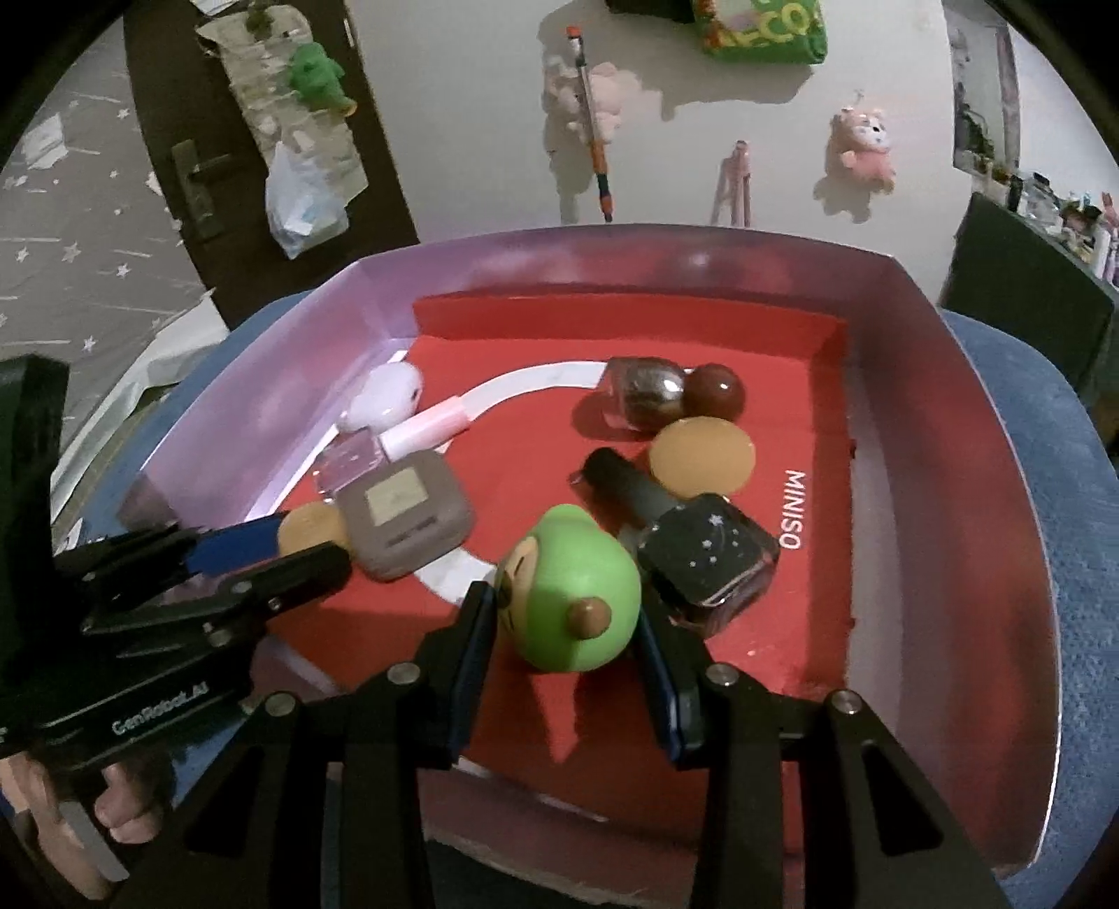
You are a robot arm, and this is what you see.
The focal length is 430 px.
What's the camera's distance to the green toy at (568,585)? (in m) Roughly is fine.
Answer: 0.09
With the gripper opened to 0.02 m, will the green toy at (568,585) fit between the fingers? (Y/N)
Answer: N
